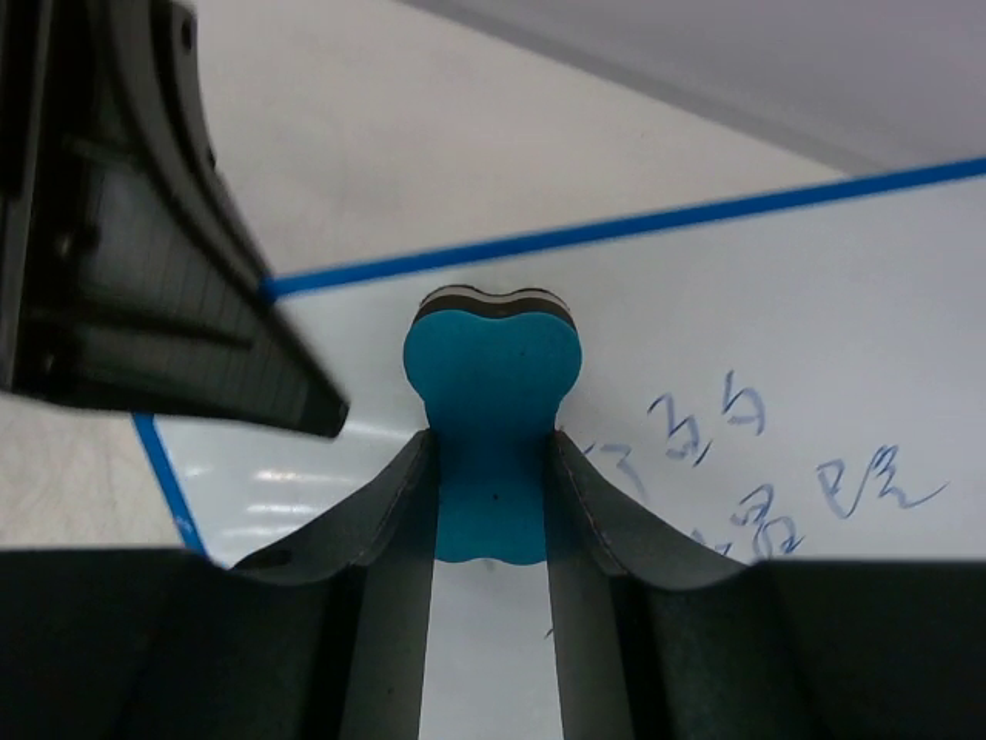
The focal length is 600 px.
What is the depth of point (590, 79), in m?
0.399
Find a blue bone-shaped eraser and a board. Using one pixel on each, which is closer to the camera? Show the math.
Blue bone-shaped eraser: pixel (493, 417), depth ~ 14.1 cm
Board: pixel (863, 309), depth ~ 20.3 cm
Compare the depths: 14.1 < 20.3
Closer: blue bone-shaped eraser
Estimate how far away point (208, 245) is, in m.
0.149
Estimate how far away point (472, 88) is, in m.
0.395
